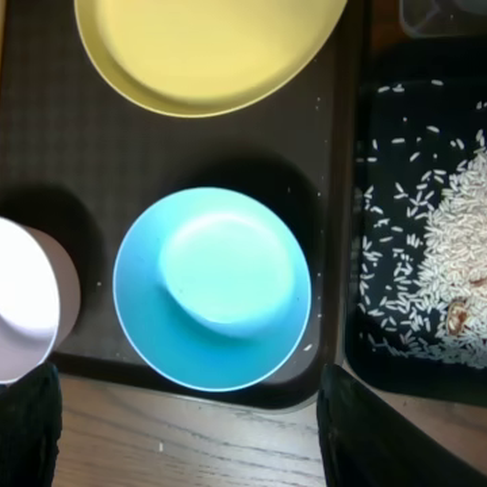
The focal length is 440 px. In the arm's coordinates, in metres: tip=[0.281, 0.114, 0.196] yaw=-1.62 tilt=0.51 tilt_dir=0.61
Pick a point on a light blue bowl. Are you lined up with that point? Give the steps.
Light blue bowl: at (210, 272)
Going straight down, the gripper lands at: (285, 288)
Gap right in the picture ~ -0.050 m
Gap up in the picture ~ 0.009 m
Picture right, in the arm's axes = (cos(yaw), sin(yaw)) = (cos(-1.62), sin(-1.62)) = (-0.049, -0.999)
Picture up, in the arm's axes = (-sin(yaw), cos(yaw)) = (0.999, -0.049)
Move = gap right * picture right + gap up * picture up = -0.050 * (-0.049, -0.999) + 0.009 * (0.999, -0.049) = (0.011, 0.050) m
Target = tip + move = (0.281, 0.114) + (0.011, 0.050) = (0.292, 0.164) m
Distance to move = sqrt(0.011**2 + 0.050**2) = 0.051 m
Lined up (within 0.02 m)? 0.051 >= 0.02, so no
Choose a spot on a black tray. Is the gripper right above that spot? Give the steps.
Black tray: at (96, 156)
Going straight down, the gripper lands at: (285, 288)
Gap right in the picture ~ -0.140 m
Gap up in the picture ~ 0.091 m
Picture right, in the arm's axes = (cos(yaw), sin(yaw)) = (cos(-1.62), sin(-1.62)) = (-0.049, -0.999)
Picture up, in the arm's axes = (-sin(yaw), cos(yaw)) = (0.999, -0.049)
Move = gap right * picture right + gap up * picture up = -0.140 * (-0.049, -0.999) + 0.091 * (0.999, -0.049) = (0.098, 0.135) m
Target = tip + move = (0.281, 0.114) + (0.098, 0.135) = (0.379, 0.249) m
Distance to move = sqrt(0.098**2 + 0.135**2) = 0.167 m
Lined up (within 0.02 m)? 0.167 >= 0.02, so no
